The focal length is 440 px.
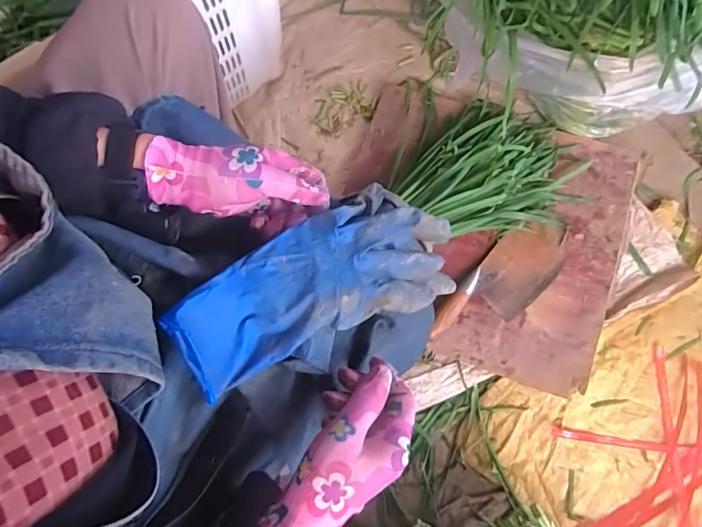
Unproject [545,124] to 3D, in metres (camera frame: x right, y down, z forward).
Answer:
(0.355, -0.256, 0.811)

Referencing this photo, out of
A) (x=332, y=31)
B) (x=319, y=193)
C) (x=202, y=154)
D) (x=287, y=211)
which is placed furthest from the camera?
(x=332, y=31)

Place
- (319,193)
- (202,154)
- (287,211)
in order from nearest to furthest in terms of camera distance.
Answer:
(202,154) → (319,193) → (287,211)

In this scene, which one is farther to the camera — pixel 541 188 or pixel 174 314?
pixel 541 188

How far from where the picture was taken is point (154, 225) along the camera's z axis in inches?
14.70

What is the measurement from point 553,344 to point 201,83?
0.65 metres

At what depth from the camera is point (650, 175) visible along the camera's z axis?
33.19 inches

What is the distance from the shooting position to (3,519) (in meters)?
0.18

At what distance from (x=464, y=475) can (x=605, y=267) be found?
41.6 centimetres

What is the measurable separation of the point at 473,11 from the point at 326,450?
64.1 cm

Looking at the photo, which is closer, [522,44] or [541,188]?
[522,44]

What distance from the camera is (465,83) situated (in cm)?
84.3

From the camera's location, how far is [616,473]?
721 mm

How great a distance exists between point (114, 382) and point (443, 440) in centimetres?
57.1

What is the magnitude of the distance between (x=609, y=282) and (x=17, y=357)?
806 millimetres

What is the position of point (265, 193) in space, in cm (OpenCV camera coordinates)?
(-6.8, -5.6, 34.6)

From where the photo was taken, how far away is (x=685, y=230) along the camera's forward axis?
2.670 ft

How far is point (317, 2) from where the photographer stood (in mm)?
907

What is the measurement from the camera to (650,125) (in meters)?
0.85

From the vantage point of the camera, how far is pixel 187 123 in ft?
1.45

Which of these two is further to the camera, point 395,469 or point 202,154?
point 202,154

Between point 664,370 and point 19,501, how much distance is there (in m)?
0.88

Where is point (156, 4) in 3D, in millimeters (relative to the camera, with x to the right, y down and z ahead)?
(-186, -248, 408)
